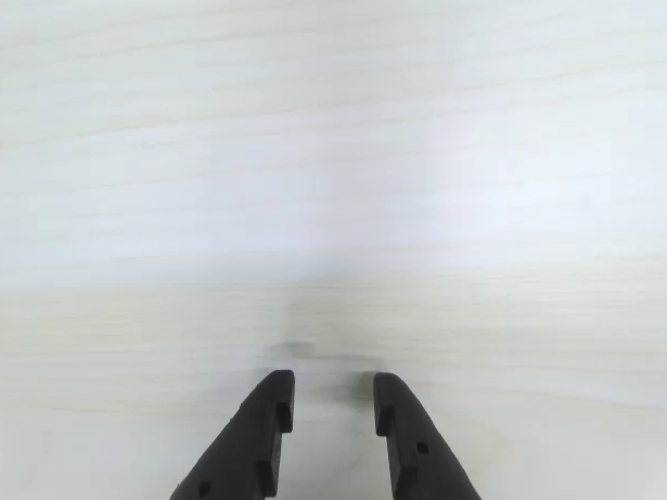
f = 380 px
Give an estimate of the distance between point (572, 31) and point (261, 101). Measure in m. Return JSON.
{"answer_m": 0.103}
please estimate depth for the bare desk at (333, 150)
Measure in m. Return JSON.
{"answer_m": 0.134}
